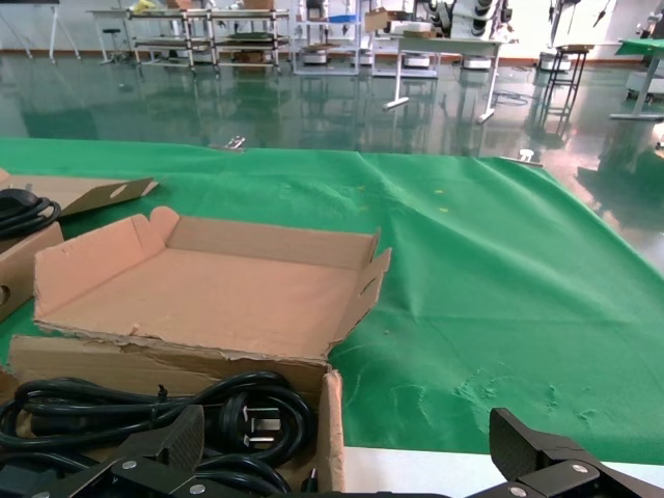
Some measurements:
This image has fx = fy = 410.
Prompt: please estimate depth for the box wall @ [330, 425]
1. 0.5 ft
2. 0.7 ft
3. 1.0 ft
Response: 2.

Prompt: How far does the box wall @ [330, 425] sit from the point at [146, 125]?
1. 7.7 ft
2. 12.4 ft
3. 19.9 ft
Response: 2.

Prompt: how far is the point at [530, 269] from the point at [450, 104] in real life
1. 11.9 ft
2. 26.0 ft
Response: 1.

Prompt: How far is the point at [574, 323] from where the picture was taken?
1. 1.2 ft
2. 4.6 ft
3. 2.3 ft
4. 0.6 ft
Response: 1.

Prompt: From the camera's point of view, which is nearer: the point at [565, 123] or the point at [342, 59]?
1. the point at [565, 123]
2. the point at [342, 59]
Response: 1.

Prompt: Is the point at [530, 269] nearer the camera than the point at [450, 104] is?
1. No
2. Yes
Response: 2.

